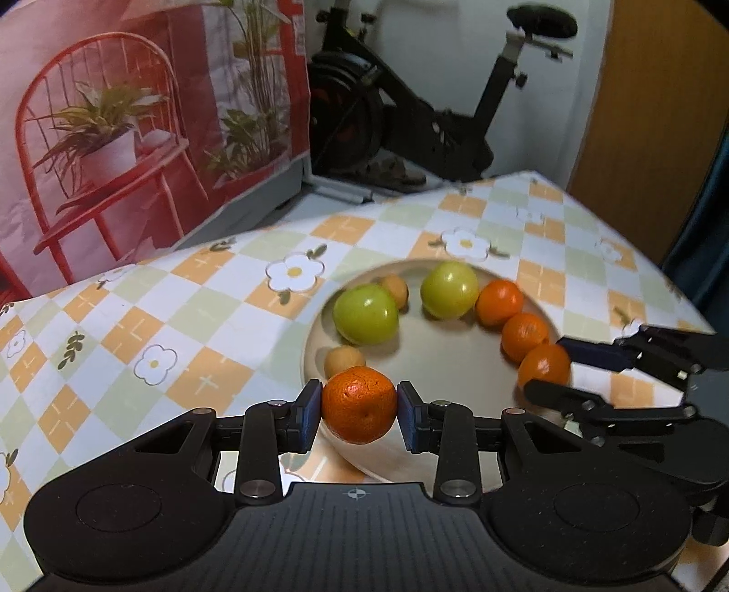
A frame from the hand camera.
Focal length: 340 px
Question: What's the depth of the mandarin at (359, 405) in this frame?
Answer: approximately 13.5 centimeters

Question: Is the spot at pixel (490, 352) out past 50 centimeters from the camera? (yes/no)
Answer: no

Question: How far into the scene is the spot at pixel (393, 265), counting from the camera?
Answer: approximately 28.6 centimeters

